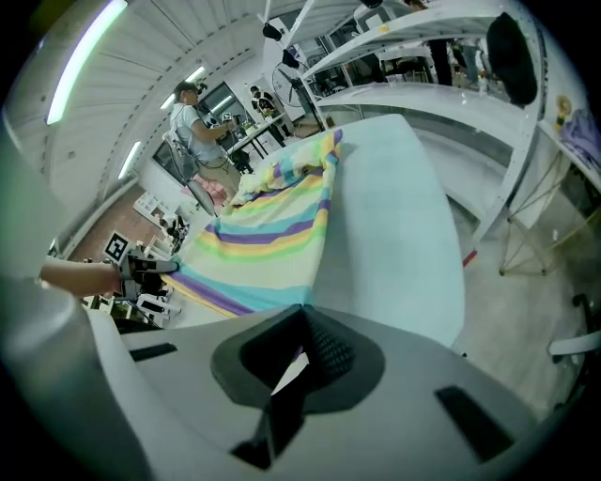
[request] Need to know how much deeper the point at column 176, row 192 is than the point at column 223, row 282. (in mm) No need to be exact.
[reply] 3422mm
[request] how far the point at column 223, row 282 from the point at column 396, row 146
(in mm) No need to be exact.
[reply] 449mm
[request] camera to the point at column 332, row 190 distance pls
(in mm) No need to be exact.
[reply] 268mm
[request] Between the point at column 260, row 271 and the point at column 396, row 146, what's closest to the camera?
[reply] The point at column 260, row 271
